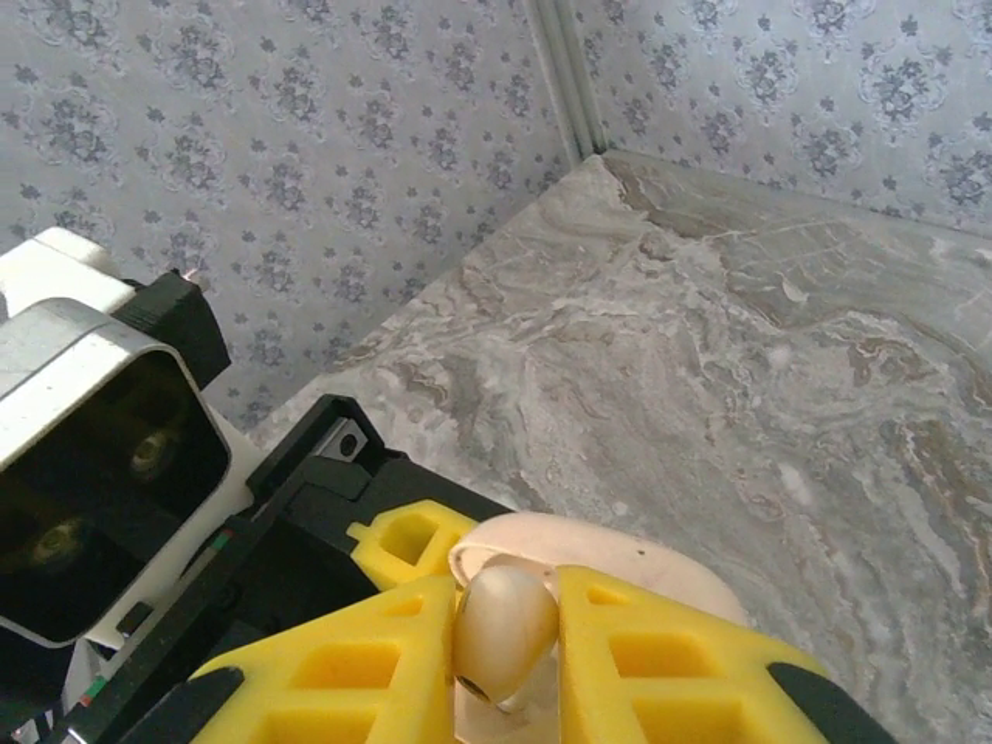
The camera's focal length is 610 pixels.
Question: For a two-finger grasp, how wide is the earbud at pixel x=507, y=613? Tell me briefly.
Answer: The real width of the earbud at pixel x=507, y=613 is roughly 1.4 centimetres.

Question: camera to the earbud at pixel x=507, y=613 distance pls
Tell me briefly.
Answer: Measured from the camera, the earbud at pixel x=507, y=613 is 8.3 centimetres away.

